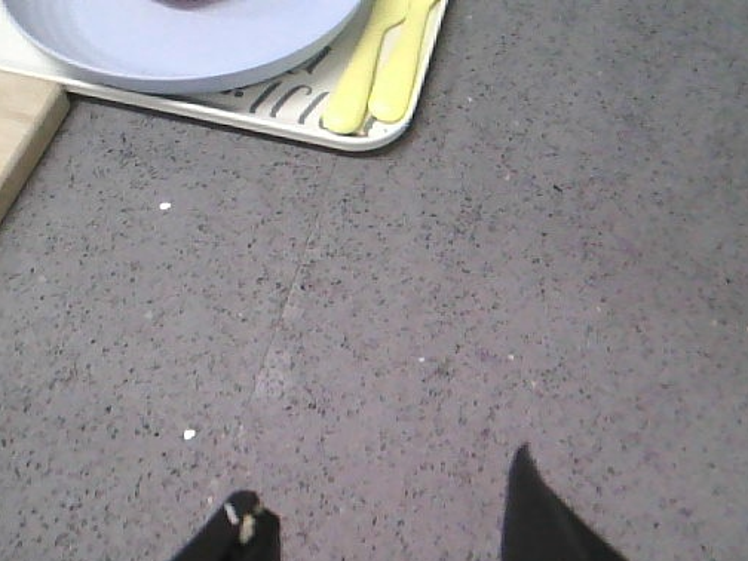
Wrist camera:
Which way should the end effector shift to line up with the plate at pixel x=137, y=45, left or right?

left

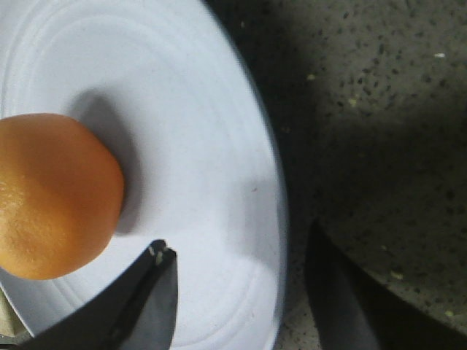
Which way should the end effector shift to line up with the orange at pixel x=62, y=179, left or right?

left

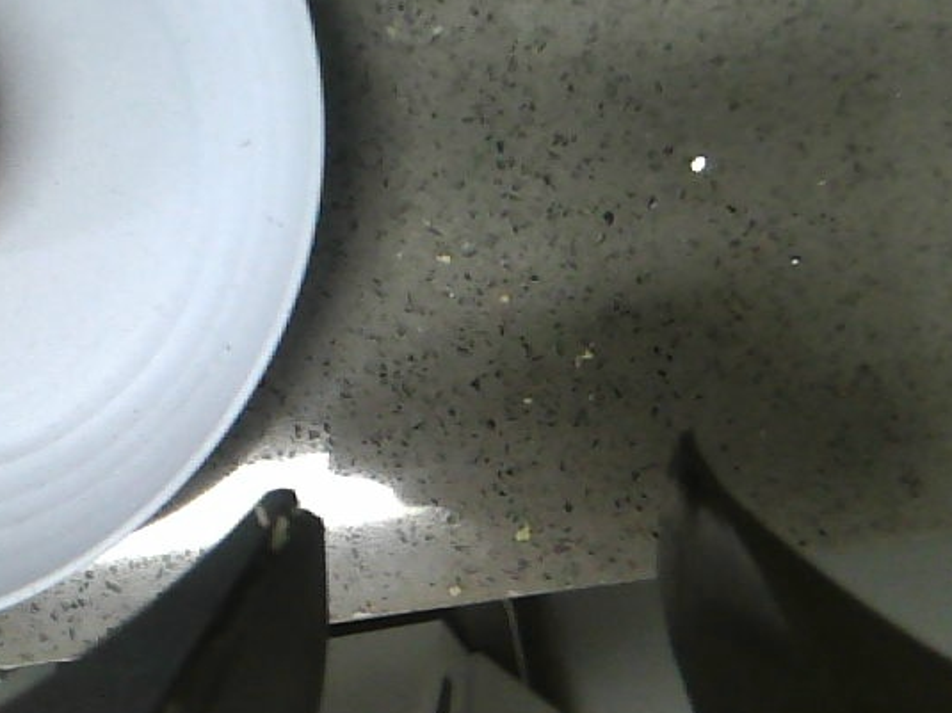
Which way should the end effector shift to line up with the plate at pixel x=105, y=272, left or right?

left

